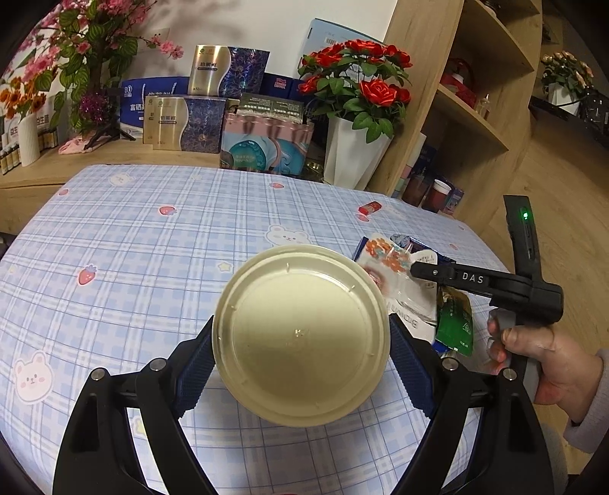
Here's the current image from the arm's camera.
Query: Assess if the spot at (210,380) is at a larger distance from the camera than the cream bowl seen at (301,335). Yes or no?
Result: Yes
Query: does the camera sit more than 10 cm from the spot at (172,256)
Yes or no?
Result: Yes
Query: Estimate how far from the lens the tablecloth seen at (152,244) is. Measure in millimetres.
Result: Somewhere near 252 mm.
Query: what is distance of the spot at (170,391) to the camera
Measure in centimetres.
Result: Roughly 6.1 cm from the viewpoint.
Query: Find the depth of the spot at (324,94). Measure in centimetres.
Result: It's roughly 46.2 cm from the lens.
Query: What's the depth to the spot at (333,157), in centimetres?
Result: 56.9 cm or so.
